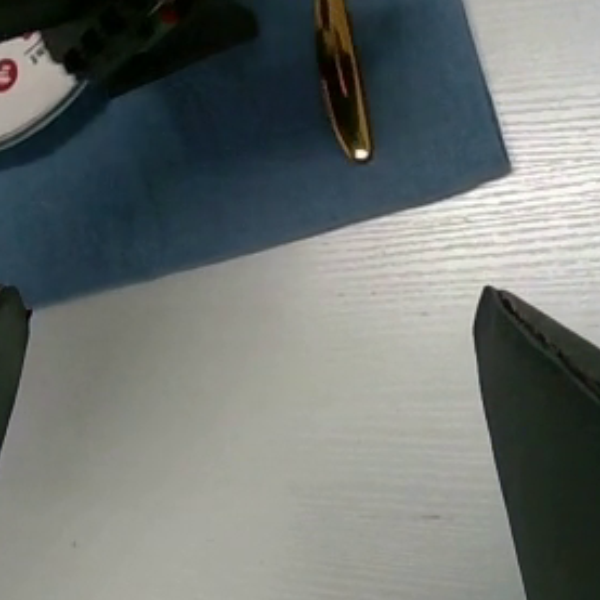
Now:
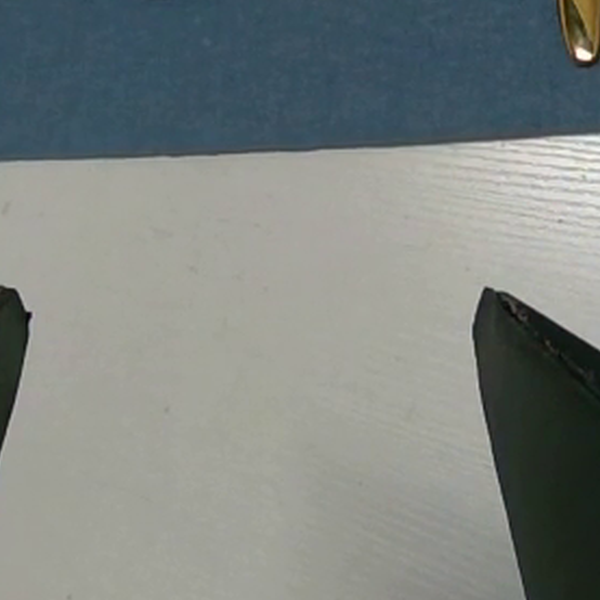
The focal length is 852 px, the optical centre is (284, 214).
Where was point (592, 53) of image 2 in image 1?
[366, 152]
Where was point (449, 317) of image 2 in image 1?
[303, 395]
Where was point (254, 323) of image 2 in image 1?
[138, 444]
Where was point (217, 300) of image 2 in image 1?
[101, 431]
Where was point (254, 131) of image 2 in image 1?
[103, 272]
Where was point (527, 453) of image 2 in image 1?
on the gripper
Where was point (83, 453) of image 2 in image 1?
out of view
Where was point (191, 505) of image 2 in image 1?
out of view
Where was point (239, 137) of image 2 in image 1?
[91, 281]
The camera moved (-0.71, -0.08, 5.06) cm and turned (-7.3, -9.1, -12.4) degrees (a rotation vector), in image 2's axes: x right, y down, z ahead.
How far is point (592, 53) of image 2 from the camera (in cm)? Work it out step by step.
Same point in image 1: (366, 152)
Lens distortion: small
Without the rotation = (366, 152) rotated by (7.3, 9.1, 12.4) degrees = (532, 74)
Parallax in x = 532 - 592 = -60 px
Pixels from centre = 532 - 284 = 248 px
Depth = (focal length * move right - pixels from centre * move ahead) / parallax = (852 * (-0.71) - 248 * 5.06) / (-60) = (-604.92 - 1254.88) / (-60) = -1859.8 / (-60) = 31.0 cm
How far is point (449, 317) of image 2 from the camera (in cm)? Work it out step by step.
Same point in image 1: (303, 395)
Lens distortion: small
Without the rotation = (303, 395) rotated by (7.3, 9.1, 12.4) degrees = (410, 301)
Parallax in x = 410 - 449 = -39 px
Pixels from centre = 410 - 284 = 126 px
Depth = (focal length * move right - pixels from centre * move ahead) / parallax = (852 * (-0.71) - 126 * 5.06) / (-39) = (-604.92 - 637.56) / (-39) = -1242.48 / (-39) = 31.9 cm
